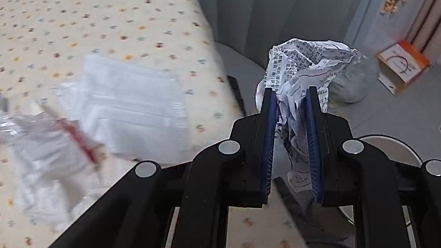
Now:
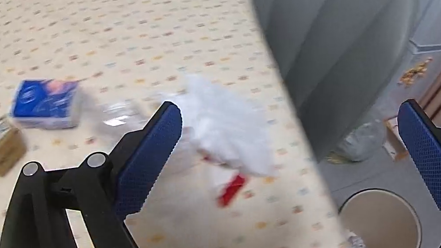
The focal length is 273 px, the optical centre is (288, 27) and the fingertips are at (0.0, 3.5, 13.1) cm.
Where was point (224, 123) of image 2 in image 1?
[118, 106]
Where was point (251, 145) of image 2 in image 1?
[154, 128]
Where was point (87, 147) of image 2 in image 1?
[12, 159]
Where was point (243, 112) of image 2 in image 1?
[148, 88]
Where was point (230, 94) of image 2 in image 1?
[135, 69]
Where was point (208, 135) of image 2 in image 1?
[97, 125]
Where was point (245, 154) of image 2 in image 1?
[143, 142]
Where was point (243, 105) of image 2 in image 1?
[151, 79]
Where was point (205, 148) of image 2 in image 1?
[99, 141]
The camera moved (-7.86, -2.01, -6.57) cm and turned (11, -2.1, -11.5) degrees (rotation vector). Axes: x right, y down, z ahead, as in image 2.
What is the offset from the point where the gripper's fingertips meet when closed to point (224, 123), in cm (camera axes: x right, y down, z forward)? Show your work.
Same point in image 1: (118, 106)
Lens distortion: too large to triangulate
Estimated depth ≈ 23.4 cm
Right of the camera ≈ -5.8 cm
Down from the camera ≈ 8.8 cm
From the fingertips = (right, down, depth) − fingertips = (-5.8, 8.8, 23.4) − (0.0, 3.5, 13.1) = (-5.8, 5.3, 10.3) cm
Between the fingers? no
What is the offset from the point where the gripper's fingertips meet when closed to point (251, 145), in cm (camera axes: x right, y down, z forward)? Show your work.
Same point in image 1: (154, 128)
Lens distortion: too large to triangulate
Estimated depth ≈ 24.3 cm
Right of the camera ≈ -3.5 cm
Down from the camera ≈ 11.4 cm
From the fingertips = (right, down, depth) − fingertips = (-3.5, 11.4, 24.3) − (0.0, 3.5, 13.1) = (-3.5, 7.9, 11.2) cm
Between the fingers? no
